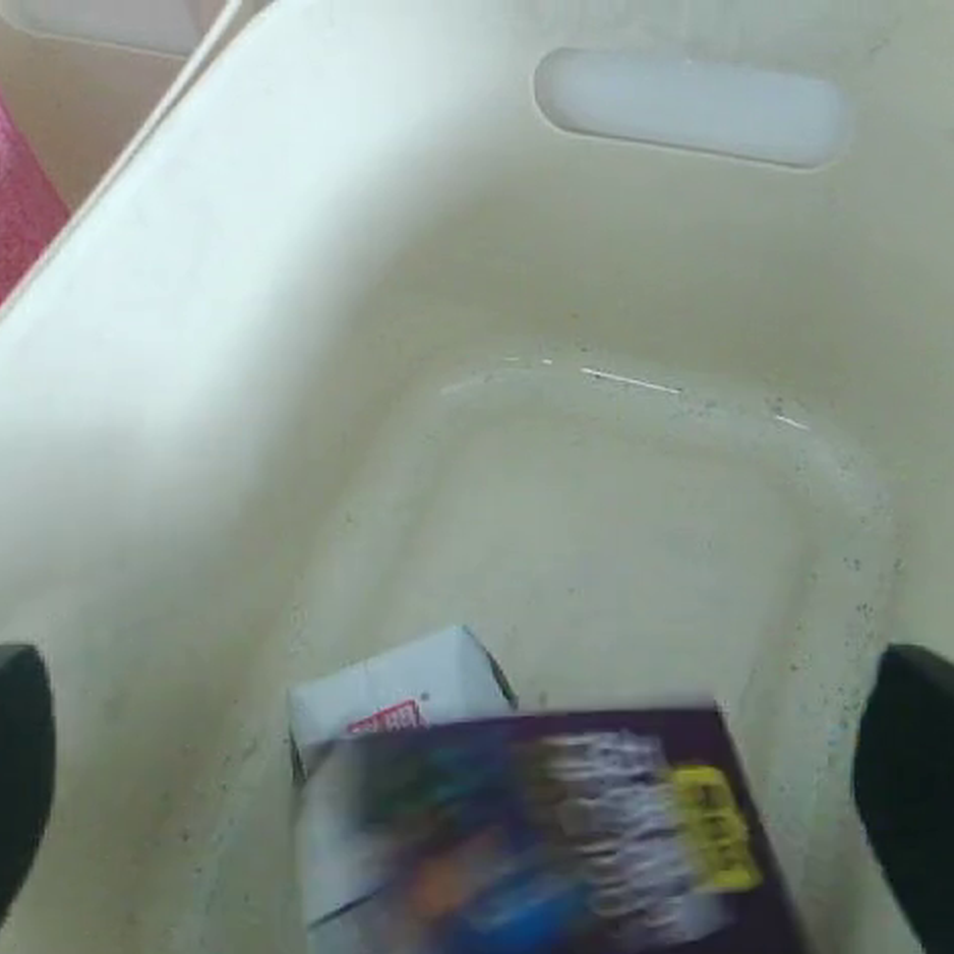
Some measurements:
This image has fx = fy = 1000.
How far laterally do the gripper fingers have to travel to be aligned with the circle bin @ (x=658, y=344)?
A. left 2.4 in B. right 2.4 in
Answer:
B.
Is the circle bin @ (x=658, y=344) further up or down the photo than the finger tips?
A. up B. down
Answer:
A.
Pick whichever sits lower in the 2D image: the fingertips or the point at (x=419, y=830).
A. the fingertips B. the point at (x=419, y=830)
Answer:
B.
